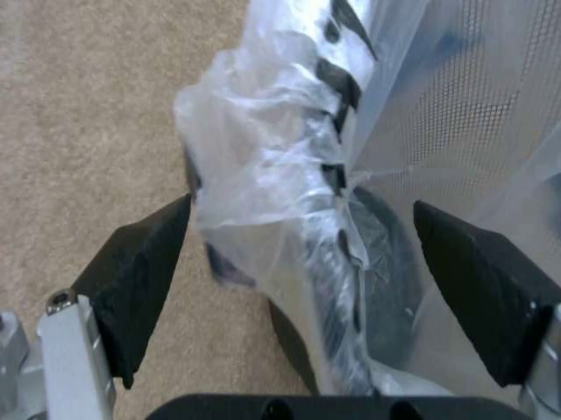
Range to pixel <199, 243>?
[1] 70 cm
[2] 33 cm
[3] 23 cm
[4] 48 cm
2
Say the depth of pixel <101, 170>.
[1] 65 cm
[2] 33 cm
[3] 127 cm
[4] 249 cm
2
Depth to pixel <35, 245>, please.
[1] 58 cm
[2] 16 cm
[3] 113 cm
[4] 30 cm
4
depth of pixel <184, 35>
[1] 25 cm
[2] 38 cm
2
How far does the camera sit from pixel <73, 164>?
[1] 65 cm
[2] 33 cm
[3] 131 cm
2
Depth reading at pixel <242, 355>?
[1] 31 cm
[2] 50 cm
1
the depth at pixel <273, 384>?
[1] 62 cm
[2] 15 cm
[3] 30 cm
3
